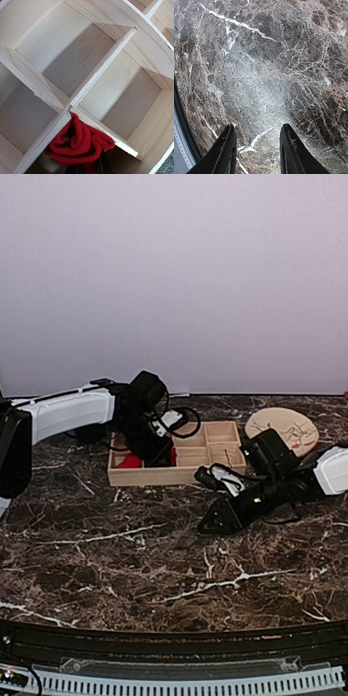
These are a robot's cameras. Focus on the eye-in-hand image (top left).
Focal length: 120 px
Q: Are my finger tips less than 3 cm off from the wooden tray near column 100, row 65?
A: No.
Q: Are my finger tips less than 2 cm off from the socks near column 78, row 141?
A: No.
